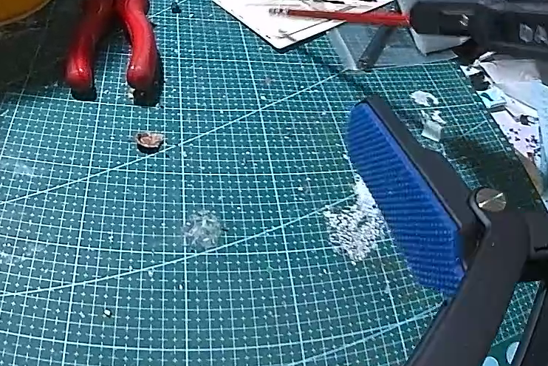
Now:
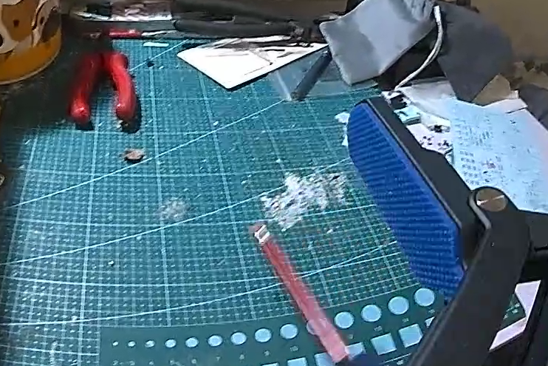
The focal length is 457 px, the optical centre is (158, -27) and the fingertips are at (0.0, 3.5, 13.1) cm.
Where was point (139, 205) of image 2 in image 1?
[153, 219]
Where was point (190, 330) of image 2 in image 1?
out of view
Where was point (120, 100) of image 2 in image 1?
[135, 59]
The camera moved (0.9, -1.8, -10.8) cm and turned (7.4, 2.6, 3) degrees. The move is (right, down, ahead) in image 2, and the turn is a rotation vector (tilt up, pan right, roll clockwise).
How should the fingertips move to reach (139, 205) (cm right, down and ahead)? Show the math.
Match in image 1: (153, 219)
Lens distortion: large, but it has little effect on this depth
With the camera's turn undone = (153, 219) rotated by (-7.4, -2.6, -3) degrees = (147, 302)
Parallax in y = 302 − 205 = 97 px
Pixels from centre = 302 − (-27) = 329 px
Depth = (focal length × move down − pixels from centre × move ahead) ÷ parallax = (457 × (-1.8) − 329 × (-10.8)) ÷ 97 = (-822.6 − (-3553.2)) ÷ 97 = 2730.6 ÷ 97 = 28.2 cm
Right of the camera ≈ -1.3 cm
Down from the camera ≈ 15.7 cm
From the fingertips = (right, down, depth) − fingertips = (-1.3, 15.7, 28.2) − (0.0, 3.5, 13.1) = (-1.3, 12.2, 15.1) cm
Between the fingers? no
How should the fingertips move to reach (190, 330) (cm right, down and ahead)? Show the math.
Match in image 1: out of view, so can't triangulate
Depth by eye ≈ 19.5 cm
Right of the camera ≈ 1.8 cm
Down from the camera ≈ 19.6 cm
From the fingertips = (right, down, depth) − fingertips = (1.8, 19.6, 19.5) − (0.0, 3.5, 13.1) = (1.8, 16.1, 6.4) cm
Between the fingers? no
